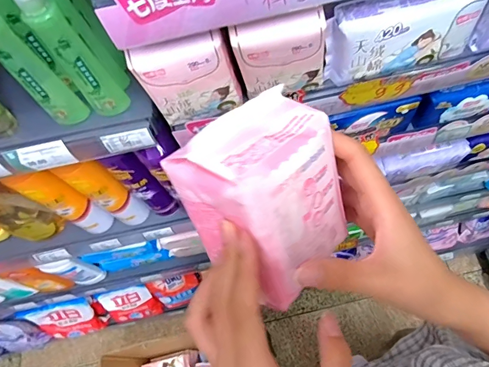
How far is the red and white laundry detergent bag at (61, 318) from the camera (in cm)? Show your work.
Edges: (16, 318), (88, 300)
Real size ≈ 24.9 cm
Apparent size = √((88 − 16)² + (318 − 300)²) = 74 px
Focal length ≈ 380 px
Depth = focal length × real size ÷ apparent size = 380 × 24.9 ÷ 74 = 127.9 cm
